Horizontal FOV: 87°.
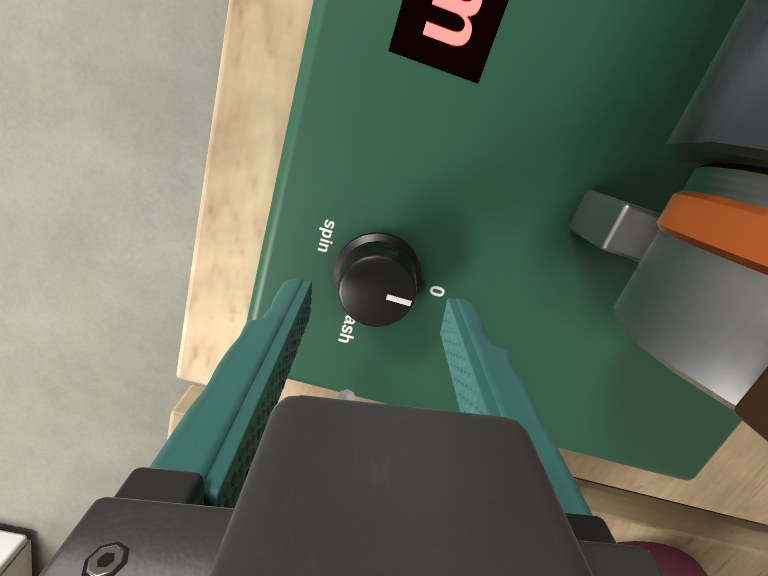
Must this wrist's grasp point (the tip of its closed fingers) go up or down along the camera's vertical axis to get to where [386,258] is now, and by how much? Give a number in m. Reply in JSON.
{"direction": "up", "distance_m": 0.021}

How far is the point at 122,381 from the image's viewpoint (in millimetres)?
1373

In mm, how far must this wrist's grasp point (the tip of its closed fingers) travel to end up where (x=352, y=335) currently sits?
57

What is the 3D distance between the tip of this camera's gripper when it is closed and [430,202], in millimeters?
59

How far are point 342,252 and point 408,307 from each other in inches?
1.66

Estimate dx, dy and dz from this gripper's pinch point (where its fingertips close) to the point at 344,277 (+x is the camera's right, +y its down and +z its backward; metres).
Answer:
(-0.015, -0.013, -0.012)

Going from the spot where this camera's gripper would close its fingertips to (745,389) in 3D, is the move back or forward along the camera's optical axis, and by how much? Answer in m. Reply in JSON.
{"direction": "back", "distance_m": 0.062}

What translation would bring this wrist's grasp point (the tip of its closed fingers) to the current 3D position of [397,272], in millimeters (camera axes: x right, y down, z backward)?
(8, -15, -11)

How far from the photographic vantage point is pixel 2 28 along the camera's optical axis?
97.6 centimetres

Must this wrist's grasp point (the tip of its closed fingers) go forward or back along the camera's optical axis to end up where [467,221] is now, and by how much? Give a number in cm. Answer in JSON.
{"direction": "forward", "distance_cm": 2.7}

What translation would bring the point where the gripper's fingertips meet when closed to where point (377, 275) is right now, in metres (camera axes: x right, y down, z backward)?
(0.000, -0.014, -0.011)

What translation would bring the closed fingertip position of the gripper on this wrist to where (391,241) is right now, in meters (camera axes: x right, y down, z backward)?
(0.006, -0.030, -0.026)

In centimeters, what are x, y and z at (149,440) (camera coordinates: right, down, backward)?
(-84.8, 55.1, -147.3)

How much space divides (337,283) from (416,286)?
0.134ft

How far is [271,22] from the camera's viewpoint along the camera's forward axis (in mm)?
207

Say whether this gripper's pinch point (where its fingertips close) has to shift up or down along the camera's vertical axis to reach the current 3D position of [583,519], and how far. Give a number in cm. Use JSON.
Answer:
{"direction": "down", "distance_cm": 3.4}

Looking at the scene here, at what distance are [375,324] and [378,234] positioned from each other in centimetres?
4.3

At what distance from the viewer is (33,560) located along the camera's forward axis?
172.8 cm

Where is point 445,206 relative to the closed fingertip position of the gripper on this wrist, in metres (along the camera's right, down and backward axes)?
(0.032, -0.047, -0.025)

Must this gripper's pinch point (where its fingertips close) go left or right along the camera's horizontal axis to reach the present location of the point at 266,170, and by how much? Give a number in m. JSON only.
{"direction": "left", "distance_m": 0.065}
